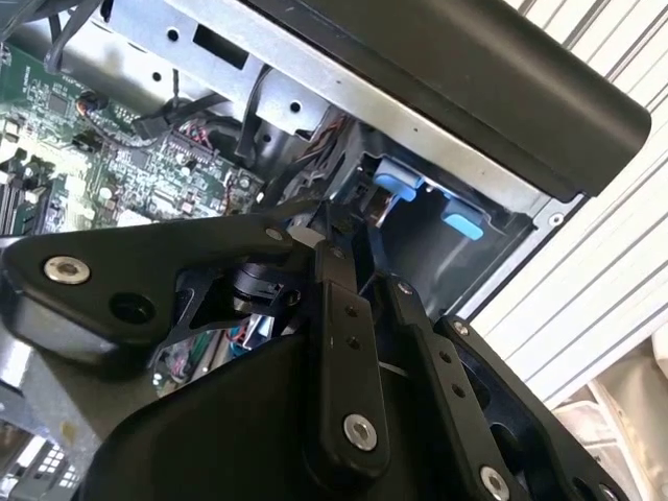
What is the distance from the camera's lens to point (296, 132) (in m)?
0.20

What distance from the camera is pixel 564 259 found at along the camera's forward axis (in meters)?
0.35

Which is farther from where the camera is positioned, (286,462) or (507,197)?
(507,197)

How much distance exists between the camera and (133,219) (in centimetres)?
30.8

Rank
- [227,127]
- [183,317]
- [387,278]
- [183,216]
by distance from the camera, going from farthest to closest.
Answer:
[183,216] → [227,127] → [387,278] → [183,317]

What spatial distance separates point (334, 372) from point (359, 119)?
0.09 metres

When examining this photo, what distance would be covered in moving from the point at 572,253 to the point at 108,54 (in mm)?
382

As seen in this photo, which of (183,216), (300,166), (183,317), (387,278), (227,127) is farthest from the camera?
(183,216)

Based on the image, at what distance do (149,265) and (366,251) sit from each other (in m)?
0.08

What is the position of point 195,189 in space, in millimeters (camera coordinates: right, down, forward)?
(-100, -44, 302)

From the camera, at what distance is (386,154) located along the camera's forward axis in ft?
0.49

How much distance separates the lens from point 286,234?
0.11m

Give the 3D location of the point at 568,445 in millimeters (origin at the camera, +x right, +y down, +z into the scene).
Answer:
(49, 41, 86)

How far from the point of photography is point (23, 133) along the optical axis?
28.2cm

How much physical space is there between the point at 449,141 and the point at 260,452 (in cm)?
10.8

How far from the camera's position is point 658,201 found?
0.32m

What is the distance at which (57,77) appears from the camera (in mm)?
265

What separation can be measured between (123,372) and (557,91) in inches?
5.37

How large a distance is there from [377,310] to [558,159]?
7.8 centimetres

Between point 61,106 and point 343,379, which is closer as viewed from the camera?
point 343,379

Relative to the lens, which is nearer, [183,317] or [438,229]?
[183,317]

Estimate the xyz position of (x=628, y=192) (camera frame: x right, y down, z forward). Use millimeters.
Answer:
(230, -44, 318)

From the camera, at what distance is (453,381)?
84mm
